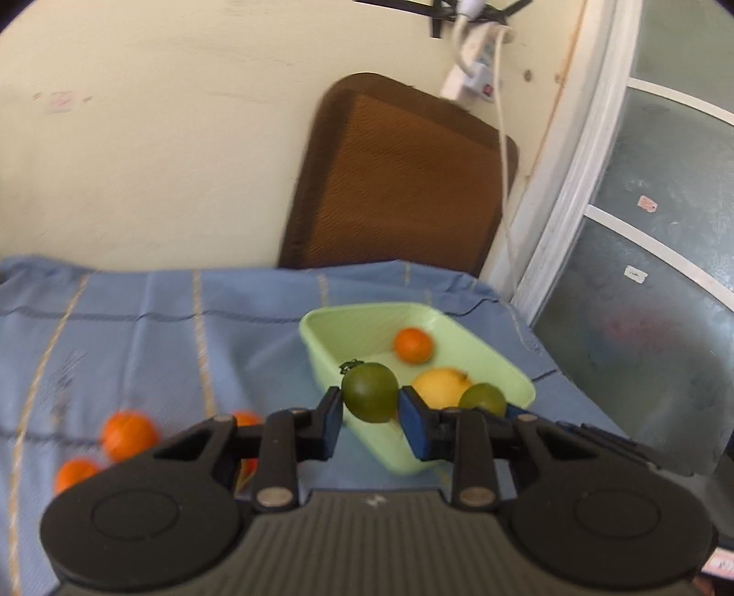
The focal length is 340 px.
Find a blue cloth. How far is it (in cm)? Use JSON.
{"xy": [123, 350], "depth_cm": 24.9}
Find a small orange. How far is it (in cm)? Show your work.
Pixel: (411, 344)
Edges: (393, 343), (433, 348)
Size in pixels = sqrt((433 - 393)^2 + (348 - 343)^2) = 40 px
Physical size: about 4.5 cm
Depth = focal length * physical size / size in pixels = 340 * 4.5 / 40 = 38.2 cm
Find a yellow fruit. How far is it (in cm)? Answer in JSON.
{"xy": [442, 388], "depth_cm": 25.7}
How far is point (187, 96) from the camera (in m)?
0.285
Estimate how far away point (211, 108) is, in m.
0.308
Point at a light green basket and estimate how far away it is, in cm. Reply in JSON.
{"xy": [337, 333], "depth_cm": 33.0}
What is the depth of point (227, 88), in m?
0.302
